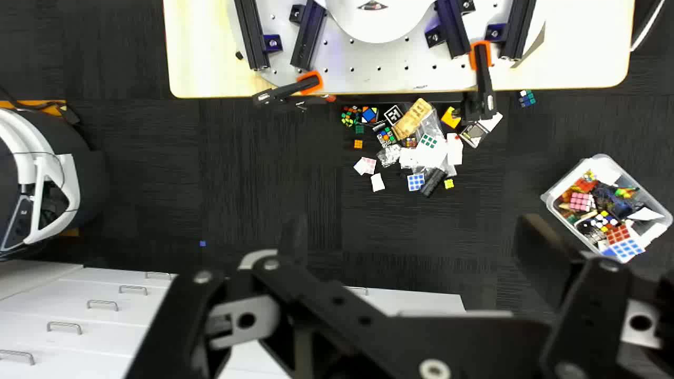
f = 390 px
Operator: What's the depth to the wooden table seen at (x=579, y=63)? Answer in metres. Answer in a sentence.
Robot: The wooden table seen at (x=579, y=63) has a depth from the camera of 0.494 m.
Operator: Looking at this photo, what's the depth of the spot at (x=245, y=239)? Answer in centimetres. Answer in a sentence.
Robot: Along the camera's viewing axis, the spot at (x=245, y=239) is 168.2 cm out.
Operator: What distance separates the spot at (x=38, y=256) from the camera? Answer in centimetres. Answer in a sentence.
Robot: The spot at (x=38, y=256) is at a depth of 187.3 cm.
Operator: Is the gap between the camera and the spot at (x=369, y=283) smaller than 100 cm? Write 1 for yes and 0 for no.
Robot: 0
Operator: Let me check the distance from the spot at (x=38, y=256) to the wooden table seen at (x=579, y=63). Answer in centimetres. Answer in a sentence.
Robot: A straight line from the spot at (x=38, y=256) to the wooden table seen at (x=579, y=63) would be 228.9 cm long.
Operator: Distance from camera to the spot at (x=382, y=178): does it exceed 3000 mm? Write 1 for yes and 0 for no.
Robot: 0
